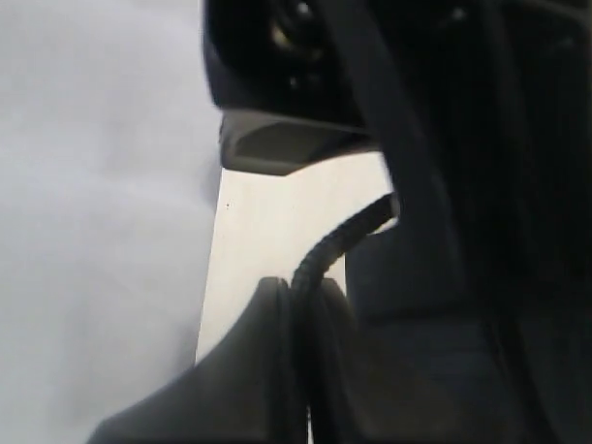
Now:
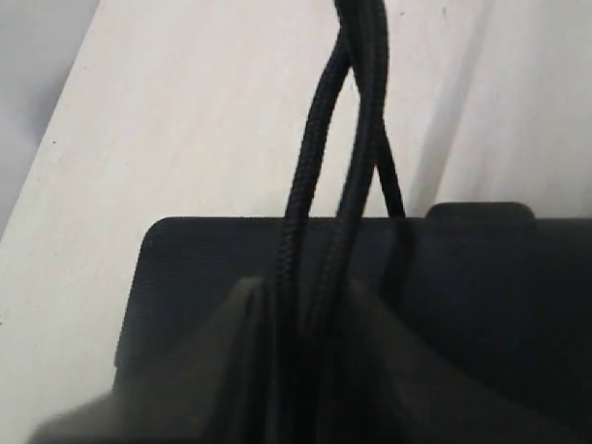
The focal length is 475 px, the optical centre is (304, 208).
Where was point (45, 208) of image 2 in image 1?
[233, 254]
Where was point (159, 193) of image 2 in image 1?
[326, 221]
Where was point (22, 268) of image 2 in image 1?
[227, 304]
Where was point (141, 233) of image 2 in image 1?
hidden
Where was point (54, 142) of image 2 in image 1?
[226, 201]
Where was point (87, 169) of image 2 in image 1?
[260, 216]
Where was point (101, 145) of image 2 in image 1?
[266, 195]
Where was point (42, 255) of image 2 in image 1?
[241, 290]
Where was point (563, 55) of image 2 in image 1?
out of view
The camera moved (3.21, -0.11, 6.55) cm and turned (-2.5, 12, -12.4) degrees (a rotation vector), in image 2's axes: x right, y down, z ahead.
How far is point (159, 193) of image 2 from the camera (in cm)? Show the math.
Same point in image 1: (326, 221)
Lens distortion: small
Corrected for the turn = (326, 221) rotated by (2.5, -12, 12.4) degrees = (225, 194)
Parallax in x = 225 - 159 = 66 px
Pixels from centre = 225 - 304 = -79 px
Depth = (focal length * move right - pixels from centre * move ahead) / parallax = (475 * 3.21 - (-79) * 6.55) / 66 = (1524.75 - (-517.45)) / 66 = 2042.2 / 66 = 30.9 cm
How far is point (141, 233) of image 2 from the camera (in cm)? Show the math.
Same point in image 1: hidden, so can't triangulate
Depth ≈ 30.4 cm
